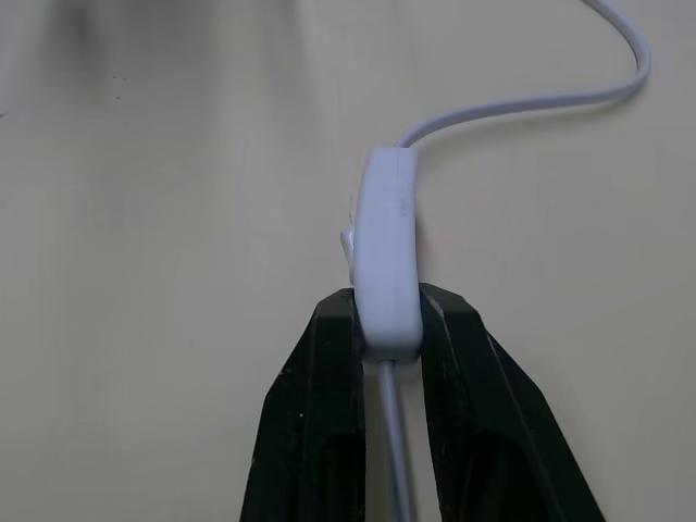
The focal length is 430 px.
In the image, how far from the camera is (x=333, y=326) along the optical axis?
0.242ft

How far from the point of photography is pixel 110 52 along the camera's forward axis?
0.176 metres

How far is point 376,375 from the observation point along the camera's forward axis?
0.087 metres

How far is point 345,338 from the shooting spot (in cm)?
7.2

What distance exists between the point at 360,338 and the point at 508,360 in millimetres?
26

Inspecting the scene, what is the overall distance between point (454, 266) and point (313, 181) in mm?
54

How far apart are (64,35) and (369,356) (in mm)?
195

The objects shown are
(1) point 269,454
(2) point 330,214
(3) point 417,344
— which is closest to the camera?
(1) point 269,454

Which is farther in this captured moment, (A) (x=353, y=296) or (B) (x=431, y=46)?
(B) (x=431, y=46)

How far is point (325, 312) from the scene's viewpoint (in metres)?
0.078

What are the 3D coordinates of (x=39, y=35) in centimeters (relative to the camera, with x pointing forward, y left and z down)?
(18.0, 12.9, -9.6)

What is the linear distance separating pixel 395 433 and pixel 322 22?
17.4 cm

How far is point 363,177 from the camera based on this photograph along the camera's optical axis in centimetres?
10.0

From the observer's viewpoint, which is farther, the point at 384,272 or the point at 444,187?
the point at 444,187

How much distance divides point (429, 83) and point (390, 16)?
48 millimetres

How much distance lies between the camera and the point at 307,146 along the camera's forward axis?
15.2 cm

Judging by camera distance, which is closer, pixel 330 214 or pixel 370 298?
pixel 370 298

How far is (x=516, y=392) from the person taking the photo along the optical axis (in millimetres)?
64

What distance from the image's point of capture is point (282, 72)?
0.172 metres

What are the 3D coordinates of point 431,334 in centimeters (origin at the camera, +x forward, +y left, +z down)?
(7.7, -1.6, 1.3)

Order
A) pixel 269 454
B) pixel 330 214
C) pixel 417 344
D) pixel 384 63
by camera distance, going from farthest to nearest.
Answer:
pixel 384 63 → pixel 330 214 → pixel 417 344 → pixel 269 454

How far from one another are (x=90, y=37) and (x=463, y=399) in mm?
207

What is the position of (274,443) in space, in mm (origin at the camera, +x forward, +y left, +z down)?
(61, 10, 26)
